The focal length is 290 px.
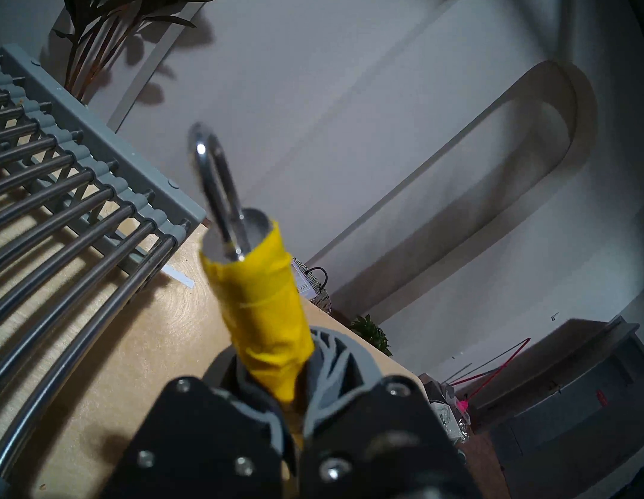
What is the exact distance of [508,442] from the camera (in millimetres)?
3257

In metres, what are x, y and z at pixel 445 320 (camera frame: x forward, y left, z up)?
(2.185, -0.935, -0.530)

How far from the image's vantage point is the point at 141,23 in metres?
0.992

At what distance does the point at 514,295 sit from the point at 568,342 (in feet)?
6.088

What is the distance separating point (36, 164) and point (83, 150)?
41mm

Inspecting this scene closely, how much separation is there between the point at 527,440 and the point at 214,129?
4683mm

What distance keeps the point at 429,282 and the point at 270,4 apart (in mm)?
1873

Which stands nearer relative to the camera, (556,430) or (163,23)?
(163,23)

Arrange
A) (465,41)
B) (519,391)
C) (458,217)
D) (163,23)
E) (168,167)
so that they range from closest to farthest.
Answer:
(163,23) → (465,41) → (168,167) → (458,217) → (519,391)

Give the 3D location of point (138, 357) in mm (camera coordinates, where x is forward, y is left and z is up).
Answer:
(194, 133, -80)

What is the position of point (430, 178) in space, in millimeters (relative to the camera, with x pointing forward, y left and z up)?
(1760, -664, 426)

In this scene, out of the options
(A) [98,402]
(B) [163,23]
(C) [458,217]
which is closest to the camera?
(A) [98,402]

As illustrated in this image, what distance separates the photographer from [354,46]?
132.4cm

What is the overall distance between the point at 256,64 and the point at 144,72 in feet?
1.759

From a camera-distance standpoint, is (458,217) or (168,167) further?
(458,217)

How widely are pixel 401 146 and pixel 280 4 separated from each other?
2.899ft

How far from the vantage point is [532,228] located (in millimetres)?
1799

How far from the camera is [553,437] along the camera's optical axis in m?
2.926

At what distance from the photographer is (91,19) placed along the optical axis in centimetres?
79.7

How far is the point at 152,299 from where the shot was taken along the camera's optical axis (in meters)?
0.232

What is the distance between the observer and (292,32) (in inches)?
49.59

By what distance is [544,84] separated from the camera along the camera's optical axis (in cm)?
149.4

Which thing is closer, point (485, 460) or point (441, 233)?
point (441, 233)
